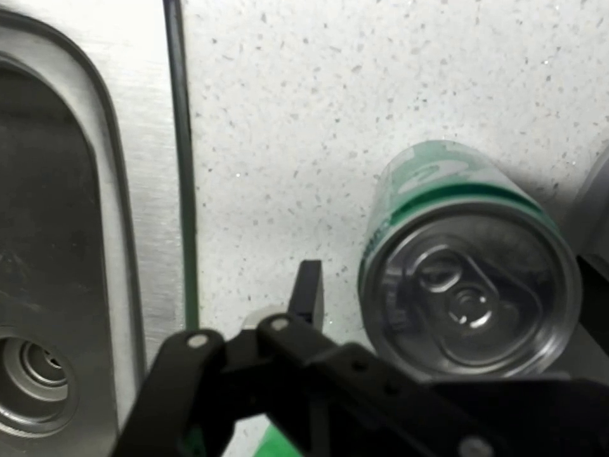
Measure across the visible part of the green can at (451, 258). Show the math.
Real span ≈ 5.2 cm
Endpoints: (362, 260), (574, 256)
Span in the image = √((574 - 362)² + (260 - 256)²) = 212 px
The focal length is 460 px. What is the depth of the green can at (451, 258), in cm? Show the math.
Distance from the camera = focal length · real span / span in the image = 460 · 5.2 / 212 = 11.3 cm
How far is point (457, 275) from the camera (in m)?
0.116
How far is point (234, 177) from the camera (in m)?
0.218
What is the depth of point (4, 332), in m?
0.418
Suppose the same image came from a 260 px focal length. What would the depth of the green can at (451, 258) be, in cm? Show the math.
Distance from the camera = focal length · real span / span in the image = 260 · 5.2 / 212 = 6.4 cm
